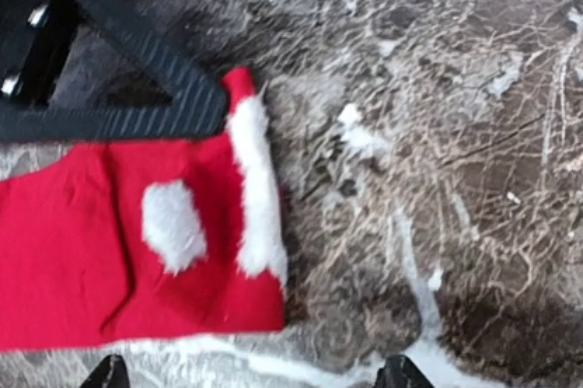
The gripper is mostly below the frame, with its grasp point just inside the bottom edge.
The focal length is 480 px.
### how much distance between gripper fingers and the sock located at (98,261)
About 3.9 in

